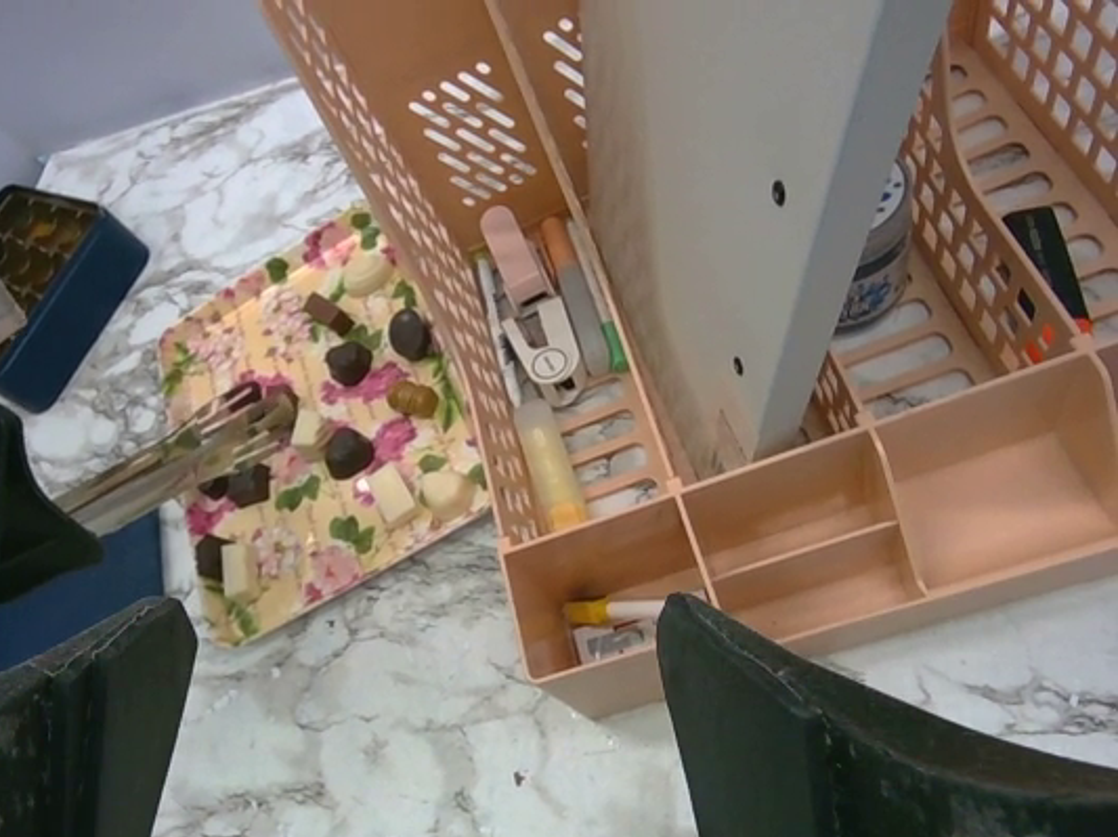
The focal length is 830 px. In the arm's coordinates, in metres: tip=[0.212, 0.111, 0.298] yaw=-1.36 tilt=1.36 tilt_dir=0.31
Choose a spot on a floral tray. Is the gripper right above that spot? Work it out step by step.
Floral tray: at (317, 533)
Where the gripper would land: (692, 806)
Offset right in the picture: about -0.212 m
Offset up in the picture: about 0.178 m
Picture right, in the arm's axes = (cos(yaw), sin(yaw)) = (cos(-1.36), sin(-1.36)) = (0.209, -0.978)
Picture up, in the arm's axes = (-sin(yaw), cos(yaw)) = (0.978, 0.209)
Move = offset right * picture right + offset up * picture up = -0.212 * (0.209, -0.978) + 0.178 * (0.978, 0.209) = (0.130, 0.245) m
Goal = tip + move = (0.212, 0.111) + (0.130, 0.245) = (0.342, 0.356) m
Length of the move = sqrt(0.130^2 + 0.245^2) = 0.277 m
Lined up (within 0.02 m)? 0.277 >= 0.02, so no
